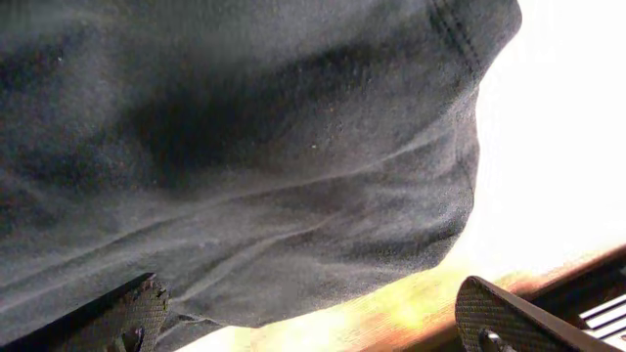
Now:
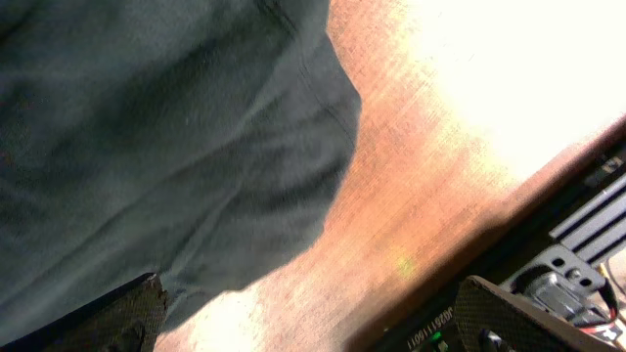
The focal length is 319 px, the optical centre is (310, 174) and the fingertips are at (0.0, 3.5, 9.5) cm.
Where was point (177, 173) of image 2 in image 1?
[252, 196]
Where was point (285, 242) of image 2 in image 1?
[339, 290]
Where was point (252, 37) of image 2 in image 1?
[422, 60]
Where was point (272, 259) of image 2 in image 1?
[313, 304]
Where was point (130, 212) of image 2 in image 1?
[162, 226]
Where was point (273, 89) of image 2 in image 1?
[434, 134]
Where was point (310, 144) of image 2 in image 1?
[438, 202]
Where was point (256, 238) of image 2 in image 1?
[305, 279]
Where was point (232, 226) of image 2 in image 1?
[282, 261]
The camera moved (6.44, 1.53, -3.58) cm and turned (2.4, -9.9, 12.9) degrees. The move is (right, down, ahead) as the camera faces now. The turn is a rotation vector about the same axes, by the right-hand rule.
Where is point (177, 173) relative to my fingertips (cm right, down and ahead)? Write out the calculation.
Same point in image 1: (252, 196)
Lens distortion: small
Corrected for the turn = (252, 196) rotated by (-2.4, 9.9, -12.9) degrees = (315, 215)
Shift in x = 315 − 177 = 138 px
Pixels from centre = 315 − 310 = 5 px
Depth = (focal length × move right − pixels from centre × move ahead) / shift = (319 × 6.44 − 5 × (-3.58)) / 138 = (2054.36 − (-17.9)) / 138 = 2072.26 / 138 = 15.0 cm
Right of the camera = (x − centre x) × depth / focal length = (177 − 310) × 15.0 / 319 = -6.3 cm
Down from the camera = (y − centre y) × depth / focal length = (173 − 174) × 15.0 / 319 = 0.0 cm
From the fingertips = (right, down, depth) − fingertips = (-6.3, 0.0, 15.0) − (0.0, 3.5, 9.5) = (-6.3, -3.5, 5.5) cm
Is that point where the fingertips would close? no
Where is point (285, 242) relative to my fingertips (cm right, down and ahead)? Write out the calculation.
Same point in image 1: (339, 290)
Lens distortion: small
Corrected for the turn = (339, 290) rotated by (-2.4, 9.9, -12.9) degrees = (425, 294)
Shift in x = 425 − 285 = 140 px
Pixels from centre = 425 − 310 = 115 px
Depth = (focal length × move right − pixels from centre × move ahead) / shift = (319 × 6.44 − 115 × (-3.58)) / 140 = (2054.36 − (-411.7)) / 140 = 2466.06 / 140 = 17.6 cm
Right of the camera = (x − centre x) × depth / focal length = (285 − 310) × 17.6 / 319 = -1.4 cm
Down from the camera = (y − centre y) × depth / focal length = (242 − 174) × 17.6 / 319 = 3.8 cm
From the fingertips = (right, down, depth) − fingertips = (-1.4, 3.8, 17.6) − (0.0, 3.5, 9.5) = (-1.4, 0.3, 8.1) cm
Is that point where the fingertips would close? no
